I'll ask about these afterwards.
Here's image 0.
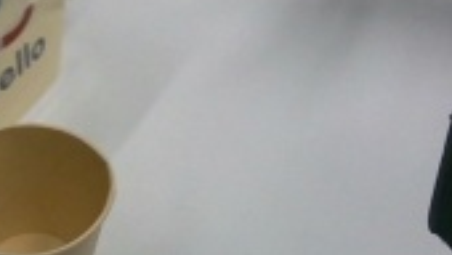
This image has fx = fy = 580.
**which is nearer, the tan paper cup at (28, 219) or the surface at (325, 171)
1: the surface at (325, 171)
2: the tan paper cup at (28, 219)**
2

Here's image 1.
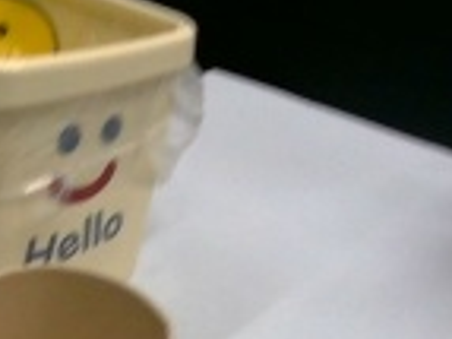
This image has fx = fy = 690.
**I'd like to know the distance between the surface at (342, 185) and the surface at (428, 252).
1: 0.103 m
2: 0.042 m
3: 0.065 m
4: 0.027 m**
1

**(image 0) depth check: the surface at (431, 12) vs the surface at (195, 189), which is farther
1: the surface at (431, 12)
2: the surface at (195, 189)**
1

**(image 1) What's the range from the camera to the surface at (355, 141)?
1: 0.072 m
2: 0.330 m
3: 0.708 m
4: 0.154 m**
3

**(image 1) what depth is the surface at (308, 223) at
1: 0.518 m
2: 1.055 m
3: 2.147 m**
1

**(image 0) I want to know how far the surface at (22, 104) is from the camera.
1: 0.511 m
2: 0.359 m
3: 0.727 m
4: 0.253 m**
2

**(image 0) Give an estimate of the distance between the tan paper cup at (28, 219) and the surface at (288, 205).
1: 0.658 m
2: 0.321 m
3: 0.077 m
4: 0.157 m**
4

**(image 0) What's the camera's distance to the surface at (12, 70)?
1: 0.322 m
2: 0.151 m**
1

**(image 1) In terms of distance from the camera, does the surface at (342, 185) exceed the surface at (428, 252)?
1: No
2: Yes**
2

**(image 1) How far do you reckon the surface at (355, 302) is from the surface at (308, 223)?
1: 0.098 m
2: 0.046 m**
1

